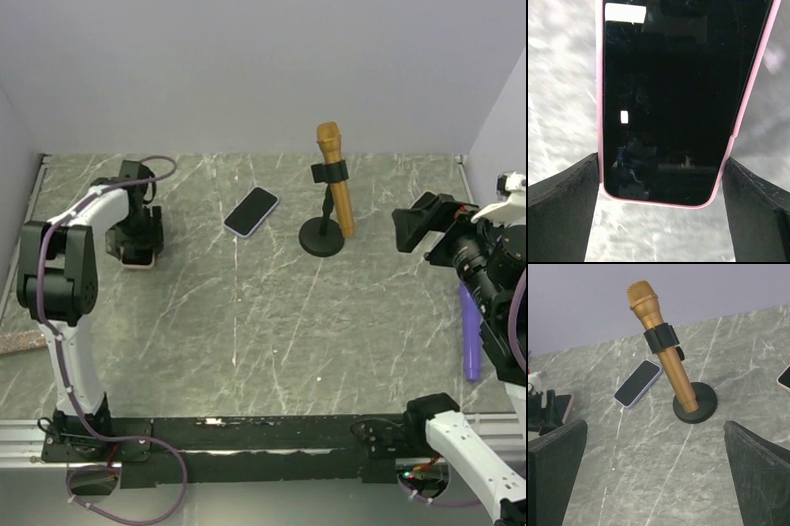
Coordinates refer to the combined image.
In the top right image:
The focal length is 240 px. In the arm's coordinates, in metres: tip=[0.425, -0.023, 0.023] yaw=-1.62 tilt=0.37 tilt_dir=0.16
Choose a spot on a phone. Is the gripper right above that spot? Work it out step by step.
Phone: pixel (671, 98)
Going straight down, the gripper lands at: (663, 160)
Gap right in the image ≈ 0.006 m
Gap up in the image ≈ 0.045 m
Image right, in the arm's axes = (cos(yaw), sin(yaw)) = (cos(-1.62), sin(-1.62)) = (-0.049, -0.999)
Image up, in the arm's axes = (-sin(yaw), cos(yaw)) = (0.999, -0.049)
Move = gap right × image right + gap up × image up = 0.006 × (-0.049, -0.999) + 0.045 × (0.999, -0.049) = (0.045, -0.008) m
New position = tip + move = (0.425, -0.023) + (0.045, -0.008) = (0.470, -0.031) m
Length of the move = √(0.045² + (-0.008)²) = 0.046 m
Lined up (within 0.02 m)? 0.046 ≥ 0.02, so no
